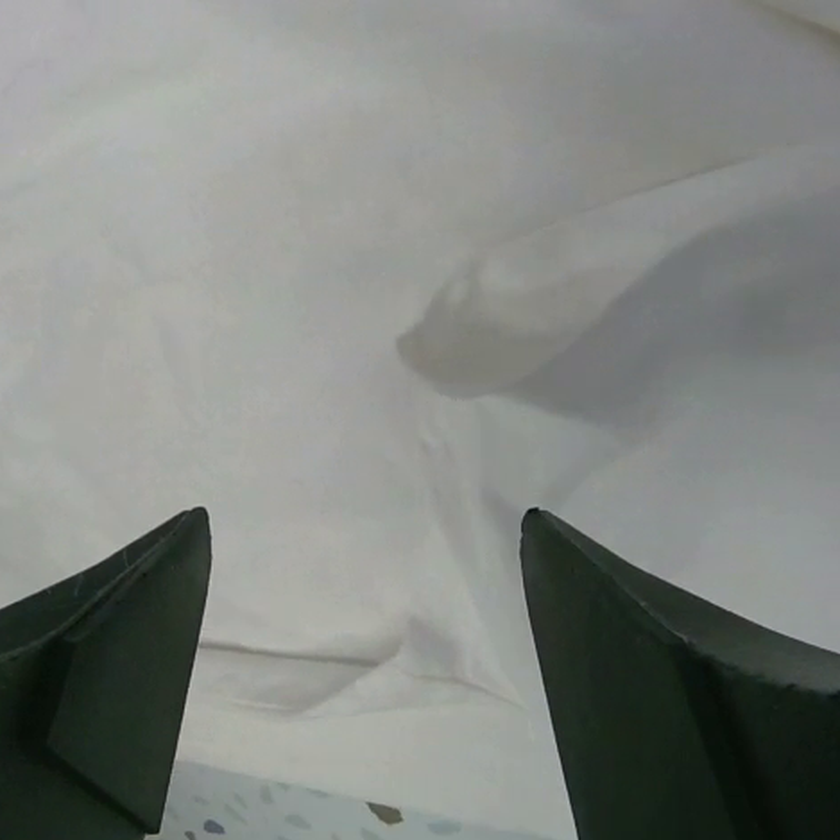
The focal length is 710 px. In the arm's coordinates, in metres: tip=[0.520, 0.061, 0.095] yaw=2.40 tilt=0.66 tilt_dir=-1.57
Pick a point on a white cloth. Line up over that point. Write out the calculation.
White cloth: pixel (115, 246)
Where the gripper would land: (486, 408)
Gap right in the picture ~ -0.141 m
Gap up in the picture ~ 0.039 m
Picture right, in the arm's axes = (cos(yaw), sin(yaw)) = (cos(2.40), sin(2.40)) = (-0.737, 0.675)
Picture up, in the arm's axes = (-sin(yaw), cos(yaw)) = (-0.675, -0.737)
Move = gap right * picture right + gap up * picture up = -0.141 * (-0.737, 0.675) + 0.039 * (-0.675, -0.737) = (0.078, -0.124) m
Target = tip + move = (0.520, 0.061) + (0.078, -0.124) = (0.598, -0.063) m
Length of the move = sqrt(0.078**2 + (-0.124)**2) = 0.146 m
Lined up already (within 0.02 m)? 0.146 >= 0.02, so no
